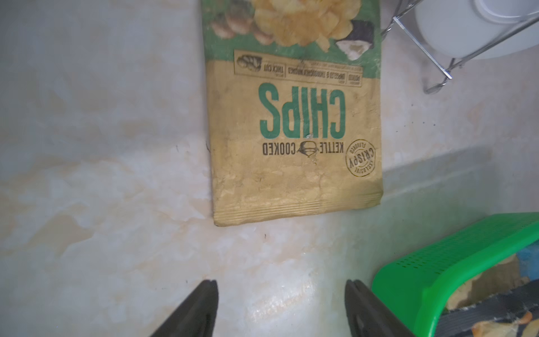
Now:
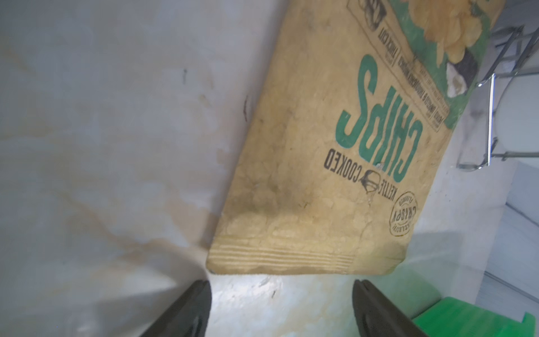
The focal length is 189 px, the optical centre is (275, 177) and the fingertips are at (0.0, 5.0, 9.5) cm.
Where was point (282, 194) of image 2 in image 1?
[242, 179]
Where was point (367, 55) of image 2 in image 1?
[261, 84]
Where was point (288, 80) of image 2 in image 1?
[218, 125]
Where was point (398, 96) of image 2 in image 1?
[302, 88]
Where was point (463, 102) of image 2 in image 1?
[375, 53]
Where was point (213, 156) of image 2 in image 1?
[201, 174]
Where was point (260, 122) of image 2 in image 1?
[213, 150]
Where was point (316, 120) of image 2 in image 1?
[245, 134]
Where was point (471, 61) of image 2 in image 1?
[363, 24]
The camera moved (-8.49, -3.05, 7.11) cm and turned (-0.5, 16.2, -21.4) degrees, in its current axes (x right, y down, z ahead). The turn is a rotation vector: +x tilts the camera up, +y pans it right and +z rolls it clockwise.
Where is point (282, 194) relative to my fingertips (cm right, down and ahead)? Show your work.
Same point in image 1: (242, 179)
Lens distortion: small
With the camera's turn undone = (242, 179) rotated by (0.5, -16.2, 21.4) degrees = (186, 154)
Parallax in x = 186 - 282 = -96 px
Pixels from centre = 186 - 275 = -89 px
Depth = (focal length × move right - pixels from centre × move ahead) / parallax = (189 × (-8.49) - (-89) × 7.11) / (-96) = (-1604.61 - (-632.79)) / (-96) = -971.82 / (-96) = 10.1 cm
Right of the camera = (x - centre x) × depth / focal length = (282 - 275) × 10.1 / 189 = 0.4 cm
Down from the camera = (y - centre y) × depth / focal length = (194 - 177) × 10.1 / 189 = 0.9 cm
Offset = (right, down, depth) - fingertips = (0.4, 0.9, 10.1) - (0.0, 5.0, 9.5) = (0.4, -4.1, 0.6) cm
Between the fingers? no
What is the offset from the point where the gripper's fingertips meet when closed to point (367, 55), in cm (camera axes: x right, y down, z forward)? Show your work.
Same point in image 1: (261, 84)
Lens distortion: small
With the camera's turn undone = (261, 84) rotated by (0.5, -16.2, 21.4) degrees = (244, 70)
Parallax in x = 244 - 367 = -123 px
Pixels from centre = 244 - 275 = -31 px
Depth = (focal length × move right - pixels from centre × move ahead) / parallax = (189 × (-8.49) - (-31) × 7.11) / (-123) = (-1604.61 - (-220.41)) / (-123) = -1384.2 / (-123) = 11.3 cm
Right of the camera ≈ 5.4 cm
Down from the camera ≈ -6.9 cm
Offset = (right, down, depth) - fingertips = (5.4, -6.9, 11.3) - (0.0, 5.0, 9.5) = (5.4, -11.9, 1.8) cm
Between the fingers? no
